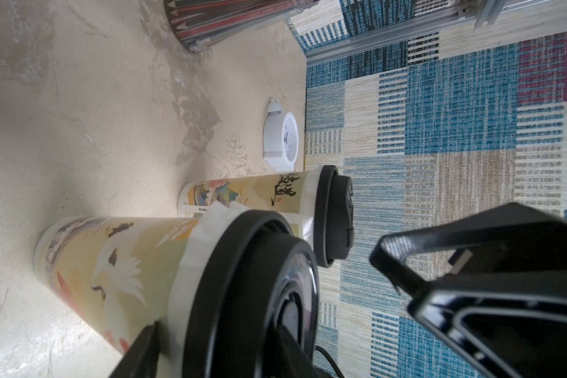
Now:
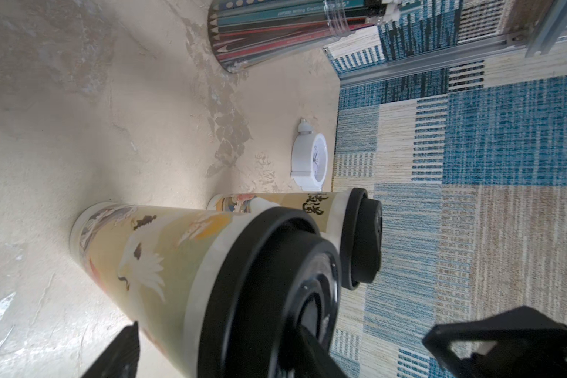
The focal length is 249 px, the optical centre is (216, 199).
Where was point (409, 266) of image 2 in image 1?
[379, 235]
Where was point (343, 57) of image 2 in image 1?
[308, 33]
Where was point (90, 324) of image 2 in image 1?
[58, 335]
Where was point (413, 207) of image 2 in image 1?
[380, 179]
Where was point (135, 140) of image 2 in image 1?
[90, 131]
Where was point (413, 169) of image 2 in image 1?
[378, 142]
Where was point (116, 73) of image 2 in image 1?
[59, 55]
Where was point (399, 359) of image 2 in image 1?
[372, 321]
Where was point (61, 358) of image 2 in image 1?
[28, 377]
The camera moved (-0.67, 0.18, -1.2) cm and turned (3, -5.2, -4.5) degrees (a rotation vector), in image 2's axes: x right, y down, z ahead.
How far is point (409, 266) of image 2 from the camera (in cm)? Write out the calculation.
Same point in image 1: (379, 235)
Lens distortion: small
Corrected for the turn = (379, 235) rotated by (-3, 5.2, 4.5) degrees = (411, 266)
Disparity in x = 411 - 409 = 2 px, too small to triangulate
Estimated depth ≈ 64.6 cm
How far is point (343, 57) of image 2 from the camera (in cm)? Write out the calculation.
Same point in image 1: (308, 33)
Lens distortion: small, but non-square pixels can throw off triangulation
Estimated depth ≈ 68.8 cm
